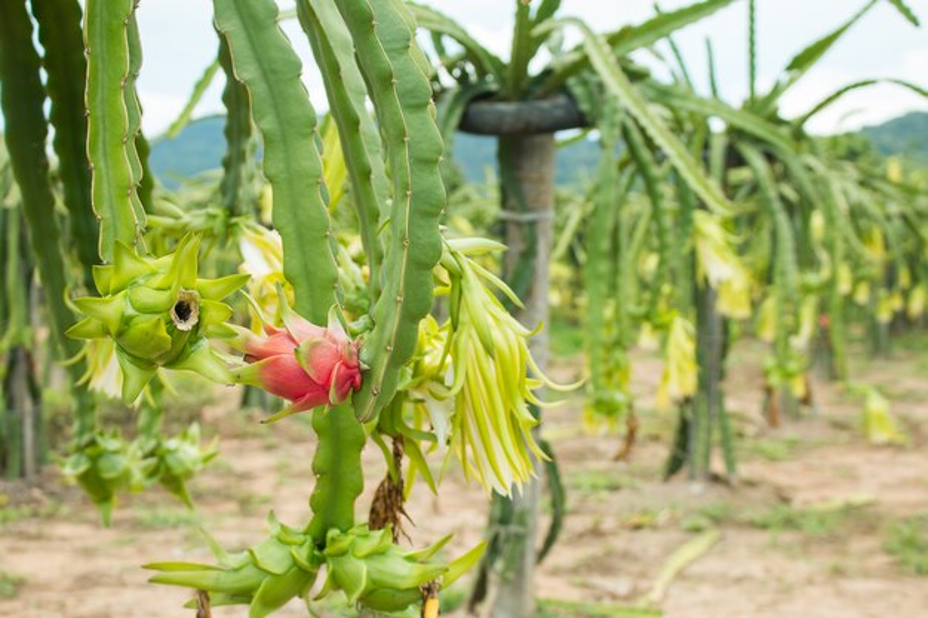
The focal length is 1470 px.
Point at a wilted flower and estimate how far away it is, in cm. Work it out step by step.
Pixel: (489, 375)
Opposite edges: (469, 239), (507, 494)
Apparent size = sqrt((507 - 469)^2 + (494 - 239)^2) = 258 px
True size ≈ 24.2 cm
Distance = focal length * true size / apparent size = 1470 * 24.2 / 258 = 137.9 cm
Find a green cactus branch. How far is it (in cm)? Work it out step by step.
Pixel: (234, 137)
Opposite edges: (224, 37), (239, 214)
Apparent size = sqrt((239 - 224)^2 + (214 - 37)^2) = 178 px
True size ≈ 21.4 cm
Distance = focal length * true size / apparent size = 1470 * 21.4 / 178 = 176.7 cm
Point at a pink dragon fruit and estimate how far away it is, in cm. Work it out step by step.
Pixel: (301, 362)
Opposite edges: (245, 356), (360, 369)
Apparent size = sqrt((360 - 245)^2 + (369 - 356)^2) = 116 px
True size ≈ 9.1 cm
Distance = focal length * true size / apparent size = 1470 * 9.1 / 116 = 115.3 cm
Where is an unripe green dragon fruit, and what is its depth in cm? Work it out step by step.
Pixel: (159, 314)
Opposite edges: (77, 309), (227, 319)
Apparent size = sqrt((227 - 77)^2 + (319 - 309)^2) = 150 px
True size ≈ 11.6 cm
Distance = focal length * true size / apparent size = 1470 * 11.6 / 150 = 113.7 cm
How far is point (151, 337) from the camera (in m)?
1.115
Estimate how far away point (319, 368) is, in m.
1.147
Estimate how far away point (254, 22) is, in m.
1.274
